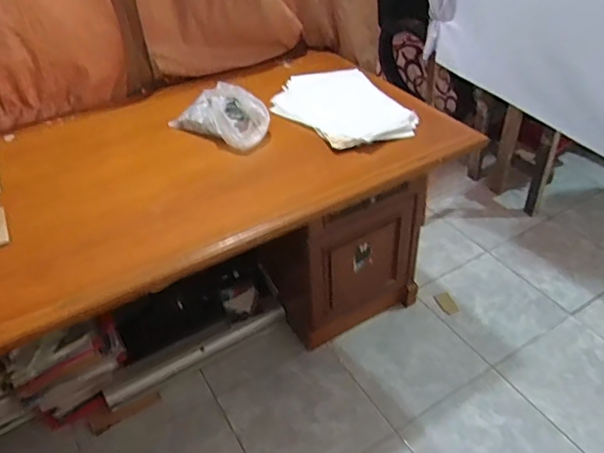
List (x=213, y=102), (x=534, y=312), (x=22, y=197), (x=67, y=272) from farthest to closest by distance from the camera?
1. (x=534, y=312)
2. (x=213, y=102)
3. (x=22, y=197)
4. (x=67, y=272)

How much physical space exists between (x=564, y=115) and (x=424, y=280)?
2.591 ft

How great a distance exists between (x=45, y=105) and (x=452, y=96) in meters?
1.842

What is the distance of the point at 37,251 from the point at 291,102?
0.777 metres

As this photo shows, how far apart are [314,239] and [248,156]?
305 millimetres

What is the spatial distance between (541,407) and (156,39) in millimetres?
1615

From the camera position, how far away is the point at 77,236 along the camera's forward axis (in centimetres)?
106.9

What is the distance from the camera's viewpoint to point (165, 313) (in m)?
1.631

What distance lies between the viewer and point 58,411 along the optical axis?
4.873ft

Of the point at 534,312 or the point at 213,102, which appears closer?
the point at 213,102

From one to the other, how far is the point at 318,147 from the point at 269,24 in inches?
23.85

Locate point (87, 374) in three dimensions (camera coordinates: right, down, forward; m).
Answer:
(-0.642, 0.445, 1.516)

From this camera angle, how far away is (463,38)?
168.4 centimetres

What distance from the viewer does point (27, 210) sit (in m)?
1.119

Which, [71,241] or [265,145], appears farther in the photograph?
[265,145]

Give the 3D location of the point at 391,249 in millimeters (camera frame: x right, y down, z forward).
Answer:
(293, 76, 1608)

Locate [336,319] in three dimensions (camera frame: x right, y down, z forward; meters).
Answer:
(0.111, 0.298, 1.586)

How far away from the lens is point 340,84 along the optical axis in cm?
151.9

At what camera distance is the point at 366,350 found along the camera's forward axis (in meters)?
1.648

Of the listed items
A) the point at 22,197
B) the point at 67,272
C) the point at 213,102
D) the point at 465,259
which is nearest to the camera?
the point at 67,272

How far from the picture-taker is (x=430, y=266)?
6.404 ft

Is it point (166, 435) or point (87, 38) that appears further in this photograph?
point (166, 435)

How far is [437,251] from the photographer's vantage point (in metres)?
2.005
